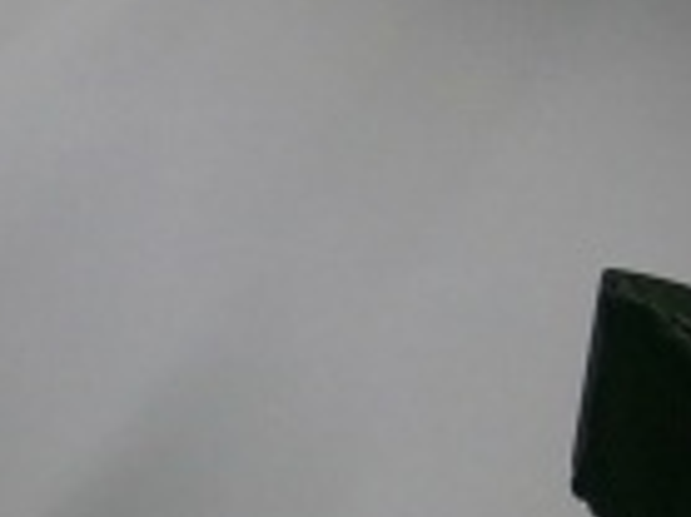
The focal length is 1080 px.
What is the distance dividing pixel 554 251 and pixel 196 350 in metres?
0.099

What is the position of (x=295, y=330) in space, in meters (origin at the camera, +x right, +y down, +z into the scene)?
(-0.012, 0.016, 0.246)

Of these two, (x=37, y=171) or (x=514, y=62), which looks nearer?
(x=37, y=171)

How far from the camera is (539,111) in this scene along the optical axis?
0.312 metres

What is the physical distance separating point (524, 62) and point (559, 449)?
0.124 m

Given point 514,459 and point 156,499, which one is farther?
point 514,459

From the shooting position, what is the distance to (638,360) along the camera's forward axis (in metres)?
0.097

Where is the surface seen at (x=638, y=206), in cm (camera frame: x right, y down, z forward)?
(7.5, -1.4, 30.0)

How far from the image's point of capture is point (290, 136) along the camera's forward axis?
28.1cm

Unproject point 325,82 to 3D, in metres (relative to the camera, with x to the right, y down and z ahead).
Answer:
(-0.006, -0.048, 0.296)

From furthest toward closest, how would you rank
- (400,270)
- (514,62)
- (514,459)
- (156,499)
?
(514,62) → (400,270) → (514,459) → (156,499)

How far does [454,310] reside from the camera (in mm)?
262

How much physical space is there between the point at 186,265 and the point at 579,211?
0.351 ft

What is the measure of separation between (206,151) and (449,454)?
0.095 m

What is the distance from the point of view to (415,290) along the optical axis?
26.2 centimetres

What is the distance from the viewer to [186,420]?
0.735 ft

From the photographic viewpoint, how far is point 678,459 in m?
0.092

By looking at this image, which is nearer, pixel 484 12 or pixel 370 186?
pixel 370 186

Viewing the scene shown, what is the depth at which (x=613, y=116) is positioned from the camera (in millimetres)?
319

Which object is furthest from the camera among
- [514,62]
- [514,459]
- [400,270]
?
[514,62]

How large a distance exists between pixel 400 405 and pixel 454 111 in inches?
3.75

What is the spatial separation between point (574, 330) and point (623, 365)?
173mm

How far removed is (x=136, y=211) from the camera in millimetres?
252
